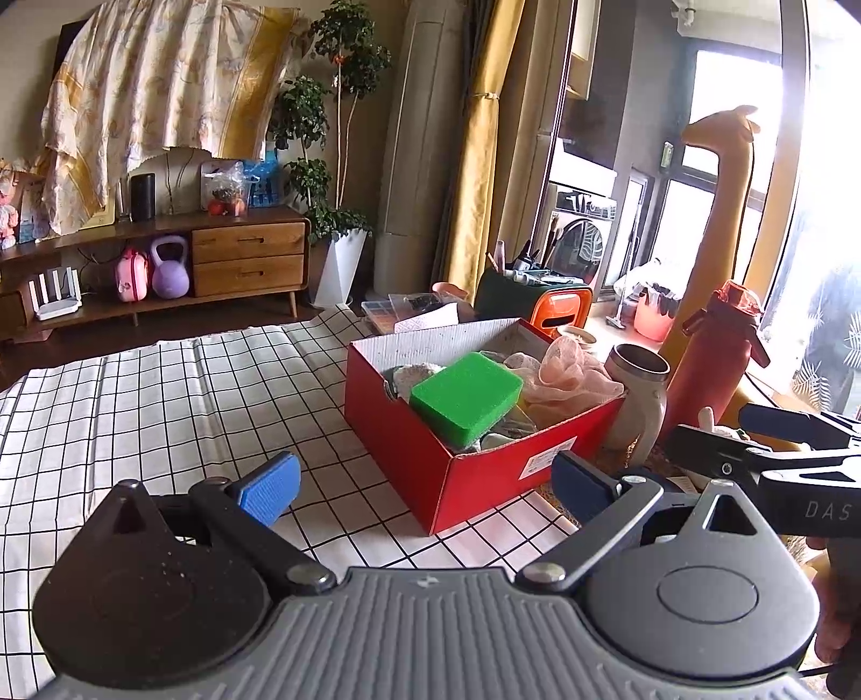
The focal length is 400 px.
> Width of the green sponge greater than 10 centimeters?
No
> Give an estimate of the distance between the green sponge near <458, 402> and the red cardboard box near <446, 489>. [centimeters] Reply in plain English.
Just about 7.7 centimeters.
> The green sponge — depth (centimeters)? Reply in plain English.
Close to 34.9 centimeters.
